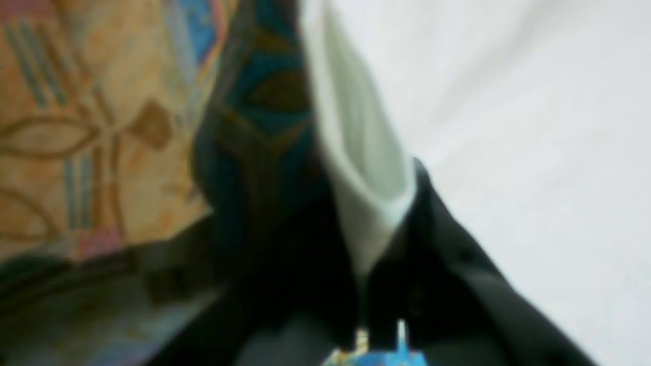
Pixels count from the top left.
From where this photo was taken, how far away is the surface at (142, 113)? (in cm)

Maybe 9.2 cm.

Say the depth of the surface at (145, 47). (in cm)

Looks like 9.1 cm.

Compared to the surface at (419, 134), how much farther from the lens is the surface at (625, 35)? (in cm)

3.7 cm more distance.

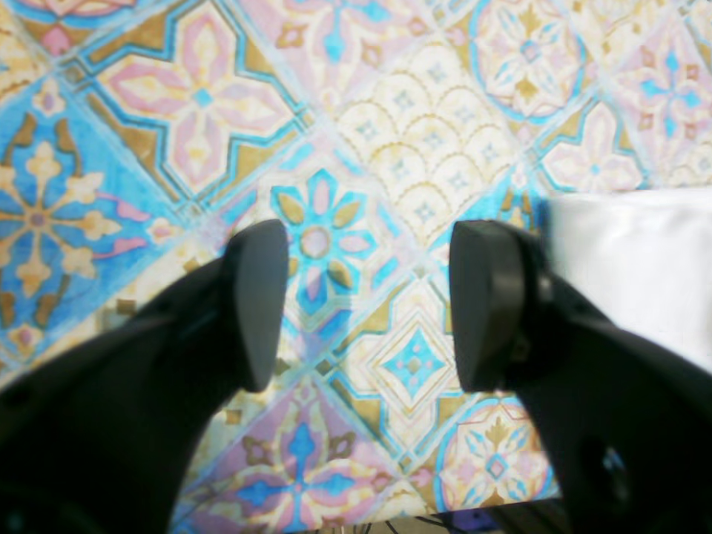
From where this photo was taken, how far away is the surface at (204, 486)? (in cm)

Maybe 20.4 cm.

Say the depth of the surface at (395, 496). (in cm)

Looks like 22.9 cm.

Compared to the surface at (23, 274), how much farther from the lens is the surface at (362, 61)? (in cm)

4.0 cm more distance.

